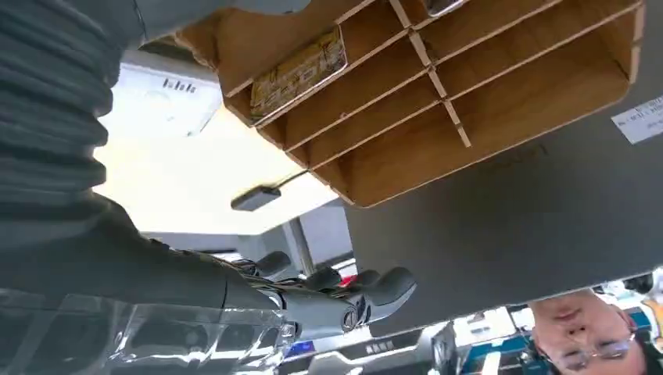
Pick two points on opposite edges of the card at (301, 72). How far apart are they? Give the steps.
Physical span ~ 5.5 cm
Edge pixels: (250, 107), (344, 44)
Apparent span = sqrt((344 - 250)**2 + (107 - 44)**2) = 113 px
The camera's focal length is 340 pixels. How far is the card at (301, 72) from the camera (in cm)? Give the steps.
Depth = focal length * physical span / apparent span = 340 * 5.5 / 113 = 16.5 cm
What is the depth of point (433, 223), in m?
0.33
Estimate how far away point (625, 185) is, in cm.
26.4
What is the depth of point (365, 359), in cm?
598.2
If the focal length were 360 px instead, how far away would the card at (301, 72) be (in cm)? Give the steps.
Depth = focal length * physical span / apparent span = 360 * 5.5 / 113 = 17.5 cm
